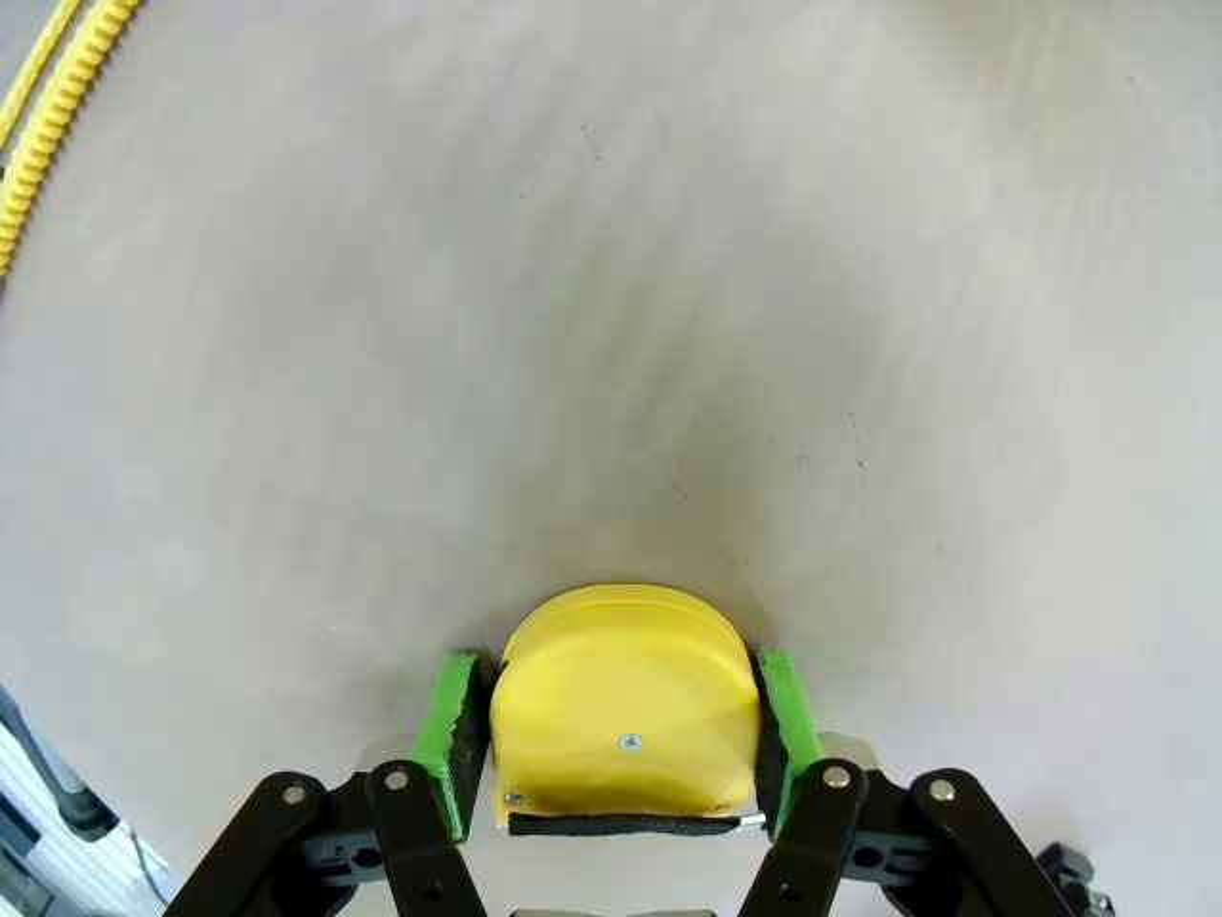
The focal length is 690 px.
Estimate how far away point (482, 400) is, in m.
0.135
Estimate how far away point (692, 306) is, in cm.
12.9
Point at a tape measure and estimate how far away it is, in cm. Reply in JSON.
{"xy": [627, 707], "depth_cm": 12.1}
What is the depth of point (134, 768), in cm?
17.3
